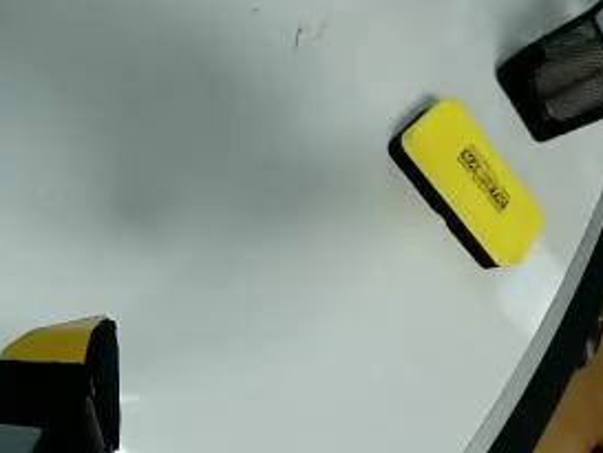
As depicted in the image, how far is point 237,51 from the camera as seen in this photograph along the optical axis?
253mm

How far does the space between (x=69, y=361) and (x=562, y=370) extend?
332 mm

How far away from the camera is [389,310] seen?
10.24 inches

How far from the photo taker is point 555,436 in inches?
49.96

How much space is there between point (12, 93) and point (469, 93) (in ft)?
0.98

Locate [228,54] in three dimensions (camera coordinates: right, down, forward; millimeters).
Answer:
(-44, -96, 251)

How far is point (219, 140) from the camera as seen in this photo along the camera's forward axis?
0.24 metres

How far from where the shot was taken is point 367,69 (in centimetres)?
28.3

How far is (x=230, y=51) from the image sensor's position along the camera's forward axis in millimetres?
252

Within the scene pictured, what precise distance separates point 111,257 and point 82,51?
0.358 ft

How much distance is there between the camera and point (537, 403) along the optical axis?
28.8 cm

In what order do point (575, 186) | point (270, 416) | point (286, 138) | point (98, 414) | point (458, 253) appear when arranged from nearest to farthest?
1. point (98, 414)
2. point (270, 416)
3. point (286, 138)
4. point (458, 253)
5. point (575, 186)

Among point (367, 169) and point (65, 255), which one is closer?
point (65, 255)

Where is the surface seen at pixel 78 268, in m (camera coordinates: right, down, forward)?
(-0.108, 0.025, 0.207)

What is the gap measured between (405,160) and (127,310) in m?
0.18

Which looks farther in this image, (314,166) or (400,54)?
(400,54)

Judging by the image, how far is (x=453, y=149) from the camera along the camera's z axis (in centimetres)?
26.4

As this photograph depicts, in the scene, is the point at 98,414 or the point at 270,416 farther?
the point at 270,416

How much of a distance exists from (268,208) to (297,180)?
0.02m

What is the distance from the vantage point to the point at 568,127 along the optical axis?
297mm

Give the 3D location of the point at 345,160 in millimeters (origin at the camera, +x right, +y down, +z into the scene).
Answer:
(25, -38, 267)

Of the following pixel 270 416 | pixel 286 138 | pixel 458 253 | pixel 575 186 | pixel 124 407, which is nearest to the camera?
pixel 124 407

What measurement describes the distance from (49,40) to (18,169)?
72mm
